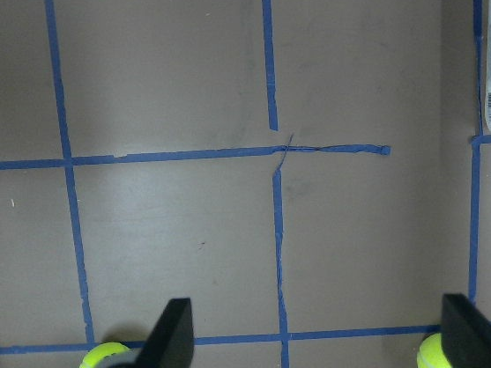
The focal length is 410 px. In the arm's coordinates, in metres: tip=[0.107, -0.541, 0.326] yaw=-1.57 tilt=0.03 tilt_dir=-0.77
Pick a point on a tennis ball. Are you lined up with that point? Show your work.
Tennis ball: pixel (100, 352)
Spot straight below the gripper: (291, 182)
Error right in the image ≈ -0.228 m
Error up in the image ≈ -0.194 m
Image right, in the arm's axes = (cos(yaw), sin(yaw)) = (cos(-1.57), sin(-1.57)) = (0.001, -1.000)
Image up, in the arm's axes = (-sin(yaw), cos(yaw)) = (1.000, 0.001)
Move = error right * image right + error up * image up = -0.228 * (0.001, -1.000) + (-0.194) * (1.000, 0.001) = (-0.194, 0.228) m
New position = tip + move = (0.107, -0.541) + (-0.194, 0.228) = (-0.087, -0.313) m
Distance to move = sqrt((-0.194)^2 + 0.228^2) = 0.299 m
Lined up (within 0.02 m)? 0.299 >= 0.02, so no
